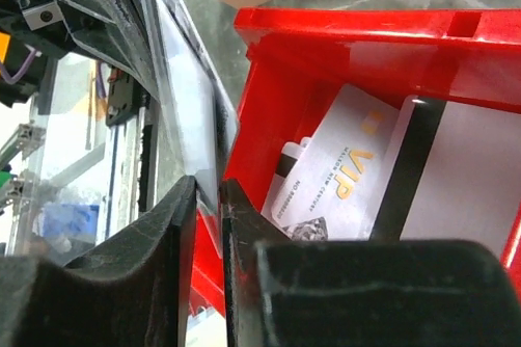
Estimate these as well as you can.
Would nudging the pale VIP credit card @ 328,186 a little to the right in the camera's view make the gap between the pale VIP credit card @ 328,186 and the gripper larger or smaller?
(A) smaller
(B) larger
B
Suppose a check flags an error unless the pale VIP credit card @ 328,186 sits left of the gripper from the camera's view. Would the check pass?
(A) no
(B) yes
A
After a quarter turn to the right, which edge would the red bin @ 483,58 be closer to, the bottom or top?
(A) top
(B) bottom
B
